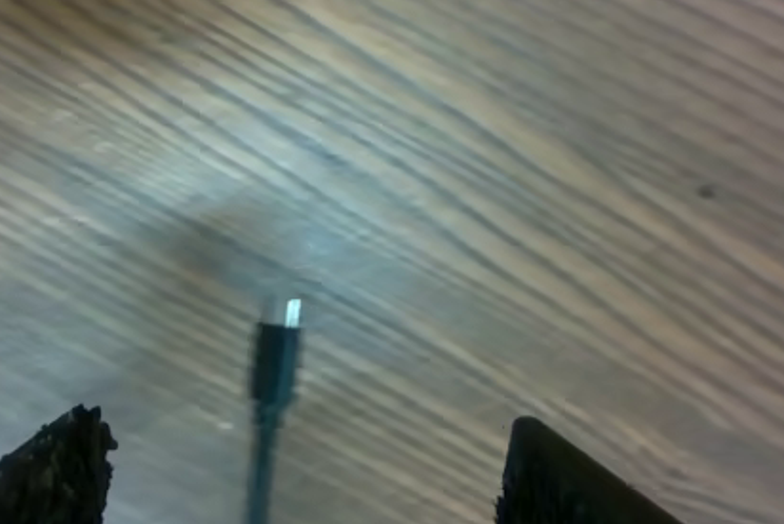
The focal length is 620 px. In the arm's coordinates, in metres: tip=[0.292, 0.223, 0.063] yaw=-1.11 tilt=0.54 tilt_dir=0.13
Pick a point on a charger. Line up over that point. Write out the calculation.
Charger: at (267, 385)
Where the gripper would land: (266, 372)
Offset right in the image ≈ 0.000 m
Offset up in the image ≈ -0.004 m
Image right, in the arm's axes = (cos(yaw), sin(yaw)) = (cos(-1.11), sin(-1.11)) = (0.445, -0.896)
Image up, in the arm's axes = (-sin(yaw), cos(yaw)) = (0.896, 0.445)
Move = offset right × image right + offset up × image up = 0.000 × (0.445, -0.896) + (-0.004) × (0.896, 0.445) = (-0.004, -0.002) m
Goal = tip + move = (0.292, 0.223) + (-0.004, -0.002) = (0.288, 0.221) m
Length of the move = √((-0.004)² + (-0.002)²) = 0.004 m
Lined up to begin with (within 0.02 m)? 0.004 < 0.02, so yes
